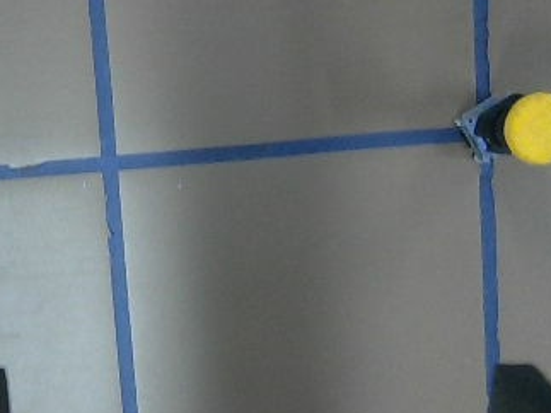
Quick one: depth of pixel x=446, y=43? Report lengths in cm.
Its depth is about 50.8 cm.

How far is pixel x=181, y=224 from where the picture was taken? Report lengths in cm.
It's roughly 50.3 cm from the lens.

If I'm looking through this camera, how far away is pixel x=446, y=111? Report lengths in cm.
Maybe 51.5 cm.

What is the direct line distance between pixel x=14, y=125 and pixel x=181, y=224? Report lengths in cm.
approx 12.1 cm

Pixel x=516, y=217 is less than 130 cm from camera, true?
yes

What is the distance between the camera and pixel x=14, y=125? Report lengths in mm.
Around 481 mm.

